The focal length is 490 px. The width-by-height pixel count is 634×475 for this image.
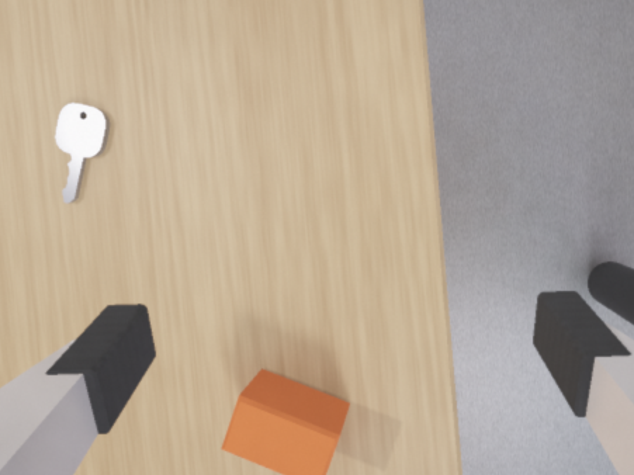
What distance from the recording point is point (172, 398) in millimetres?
241

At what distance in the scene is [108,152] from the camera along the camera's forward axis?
0.771 ft

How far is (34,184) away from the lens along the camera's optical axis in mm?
245

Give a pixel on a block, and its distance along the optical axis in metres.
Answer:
[286, 427], 0.197 metres

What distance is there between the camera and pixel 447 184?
0.98 m

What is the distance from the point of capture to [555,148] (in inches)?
36.63

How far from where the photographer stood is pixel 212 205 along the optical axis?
0.23 metres

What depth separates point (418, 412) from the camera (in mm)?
217

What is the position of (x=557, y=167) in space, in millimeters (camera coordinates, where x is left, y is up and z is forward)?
(-487, 140, 934)

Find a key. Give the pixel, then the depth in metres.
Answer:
[80,142], 0.233 metres

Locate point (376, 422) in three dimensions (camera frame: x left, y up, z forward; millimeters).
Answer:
(-27, -82, 222)

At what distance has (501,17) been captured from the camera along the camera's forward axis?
3.035 ft
